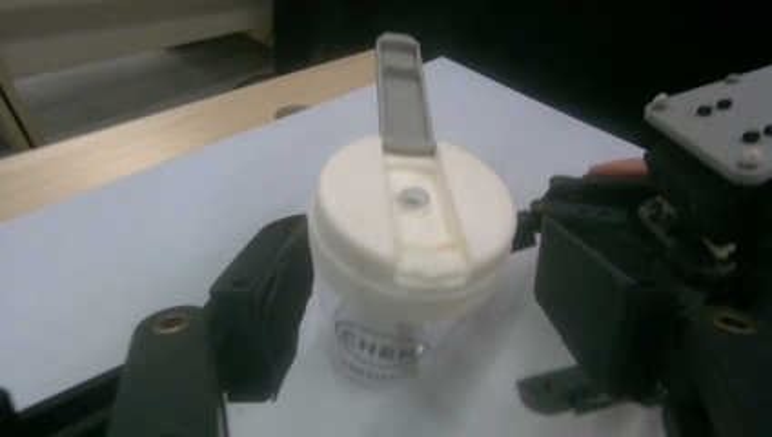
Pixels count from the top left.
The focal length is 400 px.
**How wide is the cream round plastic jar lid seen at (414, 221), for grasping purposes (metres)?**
Around 0.072m

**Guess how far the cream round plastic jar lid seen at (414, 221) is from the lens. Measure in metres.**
Around 0.140m

